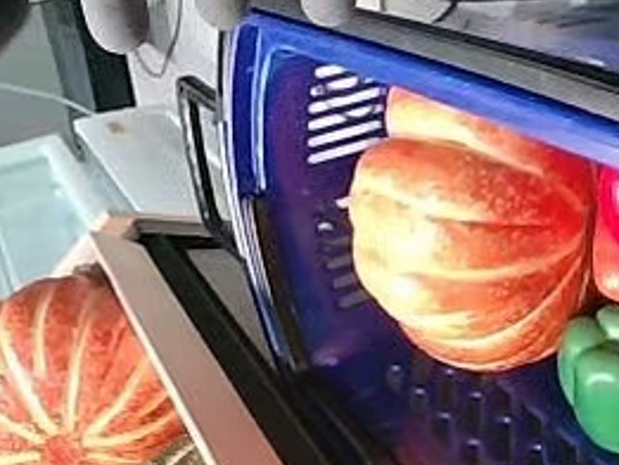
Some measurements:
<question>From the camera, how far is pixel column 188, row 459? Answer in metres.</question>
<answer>About 0.516 m</answer>
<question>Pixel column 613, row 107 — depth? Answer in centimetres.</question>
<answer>About 22.2 cm</answer>
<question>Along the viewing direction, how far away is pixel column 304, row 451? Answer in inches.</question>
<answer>About 19.7 in</answer>
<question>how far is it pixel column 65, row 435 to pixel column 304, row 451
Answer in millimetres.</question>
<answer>About 210 mm</answer>
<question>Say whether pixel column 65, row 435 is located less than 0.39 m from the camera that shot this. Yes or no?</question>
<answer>No</answer>
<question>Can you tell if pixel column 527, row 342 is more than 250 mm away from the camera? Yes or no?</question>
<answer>Yes</answer>
